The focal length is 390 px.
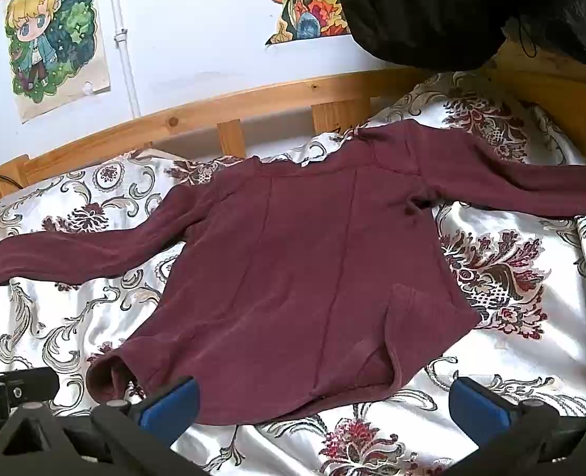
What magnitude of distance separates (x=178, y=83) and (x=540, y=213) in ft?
2.304

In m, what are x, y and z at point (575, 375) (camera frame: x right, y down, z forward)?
(0.209, 0.096, 0.218)

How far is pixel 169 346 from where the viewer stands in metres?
0.347

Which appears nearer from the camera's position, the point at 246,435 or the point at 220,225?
the point at 246,435

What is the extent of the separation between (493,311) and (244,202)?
37.7cm

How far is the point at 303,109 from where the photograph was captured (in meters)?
0.743

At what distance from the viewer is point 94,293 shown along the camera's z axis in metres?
0.481

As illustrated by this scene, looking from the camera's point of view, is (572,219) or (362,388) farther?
(572,219)

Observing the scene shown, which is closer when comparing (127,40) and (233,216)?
(233,216)

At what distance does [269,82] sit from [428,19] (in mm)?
388

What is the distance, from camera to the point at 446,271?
377 millimetres

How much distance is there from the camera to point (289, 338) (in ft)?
1.125

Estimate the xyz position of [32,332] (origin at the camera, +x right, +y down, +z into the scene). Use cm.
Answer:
(-32.0, 10.1, 38.5)

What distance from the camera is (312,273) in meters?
0.427

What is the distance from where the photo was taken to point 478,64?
1.623ft

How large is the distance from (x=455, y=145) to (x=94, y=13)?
2.508 feet

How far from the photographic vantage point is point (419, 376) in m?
0.267

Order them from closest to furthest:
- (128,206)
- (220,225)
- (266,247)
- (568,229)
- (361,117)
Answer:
(568,229) → (266,247) → (220,225) → (128,206) → (361,117)

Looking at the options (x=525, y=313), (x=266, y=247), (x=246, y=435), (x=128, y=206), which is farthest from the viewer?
(x=128, y=206)

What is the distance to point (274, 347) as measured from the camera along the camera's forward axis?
0.338 meters

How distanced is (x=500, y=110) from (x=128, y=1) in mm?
750

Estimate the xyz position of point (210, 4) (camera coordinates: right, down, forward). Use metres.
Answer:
(-0.176, -0.486, 0.688)

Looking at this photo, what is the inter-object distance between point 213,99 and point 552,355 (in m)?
0.685
